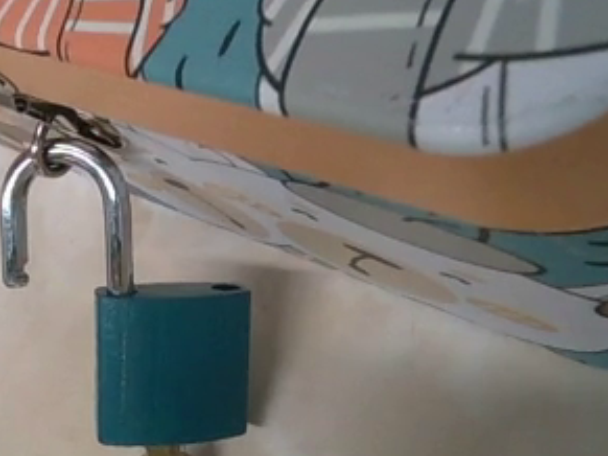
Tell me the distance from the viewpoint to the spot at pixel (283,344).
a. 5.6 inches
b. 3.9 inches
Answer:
a
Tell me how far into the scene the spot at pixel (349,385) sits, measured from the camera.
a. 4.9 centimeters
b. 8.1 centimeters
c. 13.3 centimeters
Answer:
c
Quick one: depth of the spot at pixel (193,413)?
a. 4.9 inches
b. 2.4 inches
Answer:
a
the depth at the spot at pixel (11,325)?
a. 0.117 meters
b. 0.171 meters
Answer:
b
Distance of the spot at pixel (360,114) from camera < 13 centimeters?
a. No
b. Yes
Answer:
b
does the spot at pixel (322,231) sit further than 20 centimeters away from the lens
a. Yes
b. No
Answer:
b
